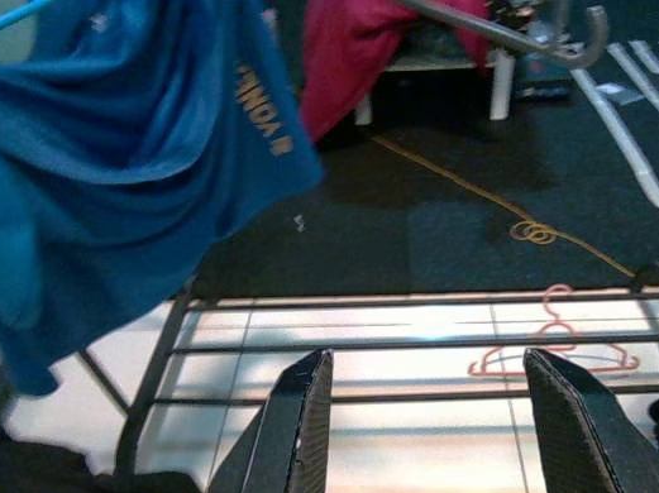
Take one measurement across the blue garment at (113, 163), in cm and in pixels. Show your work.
True size ≈ 25.2 cm
Endpoints: (31, 59), (195, 267)
Size in the image = √((195 − 31)² + (267 − 59)²) = 265 px
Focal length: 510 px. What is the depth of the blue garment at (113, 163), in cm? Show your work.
Depth = focal length × true size / size in the image = 510 × 25.2 / 265 = 48.5 cm
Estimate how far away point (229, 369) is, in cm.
104.9
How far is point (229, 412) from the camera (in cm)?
97.9
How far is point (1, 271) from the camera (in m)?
0.392
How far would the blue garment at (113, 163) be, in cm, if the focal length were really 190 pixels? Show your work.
Depth = focal length × true size / size in the image = 190 × 25.2 / 265 = 18.1 cm
